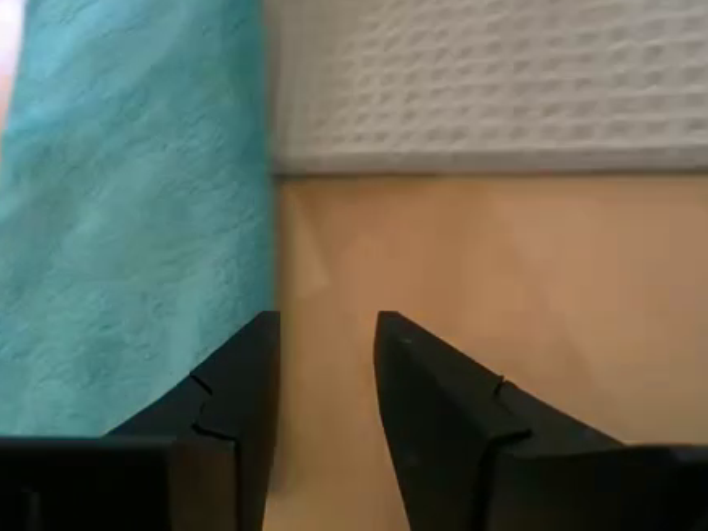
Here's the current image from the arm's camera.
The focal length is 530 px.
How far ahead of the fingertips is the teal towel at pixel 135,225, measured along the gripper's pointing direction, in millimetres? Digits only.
86
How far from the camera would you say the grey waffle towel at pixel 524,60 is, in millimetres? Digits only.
140
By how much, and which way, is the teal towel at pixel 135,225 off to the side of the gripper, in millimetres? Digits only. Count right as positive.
-65
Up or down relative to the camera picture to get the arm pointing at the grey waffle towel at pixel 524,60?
up
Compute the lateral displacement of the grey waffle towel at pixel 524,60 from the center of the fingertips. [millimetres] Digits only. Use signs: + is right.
54
